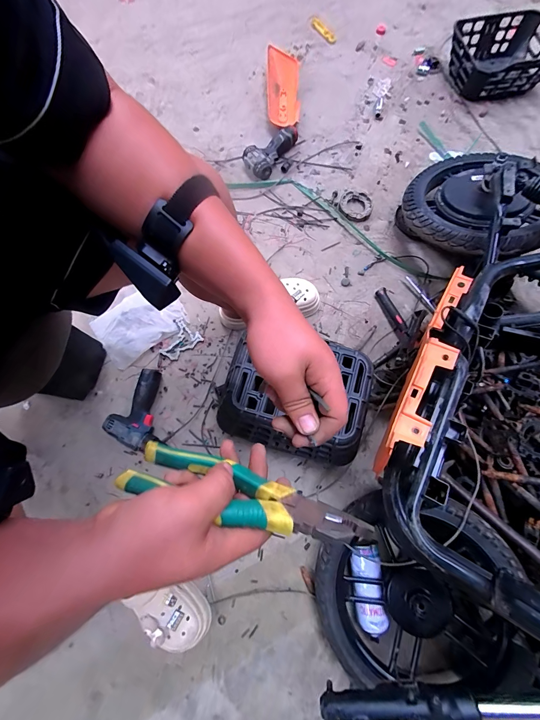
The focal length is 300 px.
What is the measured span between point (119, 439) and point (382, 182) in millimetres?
1141

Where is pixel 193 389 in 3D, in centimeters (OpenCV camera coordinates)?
(-21.2, 8.3, 83.3)

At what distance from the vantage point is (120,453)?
33.53 inches

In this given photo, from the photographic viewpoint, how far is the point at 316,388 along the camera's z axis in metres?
0.25

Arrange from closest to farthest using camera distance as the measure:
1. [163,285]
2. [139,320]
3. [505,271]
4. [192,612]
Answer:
[163,285], [505,271], [192,612], [139,320]

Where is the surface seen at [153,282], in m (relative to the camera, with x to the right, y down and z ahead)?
(-0.109, -0.073, 0.280)

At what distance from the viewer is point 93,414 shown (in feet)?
2.69

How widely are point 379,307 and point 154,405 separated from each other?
2.313 ft

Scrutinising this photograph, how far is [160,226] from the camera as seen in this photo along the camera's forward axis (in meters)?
0.26

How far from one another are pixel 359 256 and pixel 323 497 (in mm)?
708

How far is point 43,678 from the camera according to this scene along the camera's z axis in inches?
26.89

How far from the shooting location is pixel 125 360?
2.831ft

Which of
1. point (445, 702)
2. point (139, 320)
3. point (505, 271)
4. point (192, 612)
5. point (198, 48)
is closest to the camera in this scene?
point (445, 702)

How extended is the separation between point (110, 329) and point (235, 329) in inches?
14.38

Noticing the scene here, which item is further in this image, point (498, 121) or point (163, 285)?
point (498, 121)

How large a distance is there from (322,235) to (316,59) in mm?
832

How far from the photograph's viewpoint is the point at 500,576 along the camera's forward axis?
0.34 metres

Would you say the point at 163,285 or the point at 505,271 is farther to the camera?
the point at 505,271

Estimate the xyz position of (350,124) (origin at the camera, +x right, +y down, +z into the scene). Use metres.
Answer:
(0.295, -0.860, 1.098)

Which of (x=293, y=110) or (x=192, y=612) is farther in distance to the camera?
(x=293, y=110)

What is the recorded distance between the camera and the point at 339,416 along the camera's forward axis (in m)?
0.25

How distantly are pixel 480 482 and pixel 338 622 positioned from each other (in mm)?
414

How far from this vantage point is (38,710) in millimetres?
681
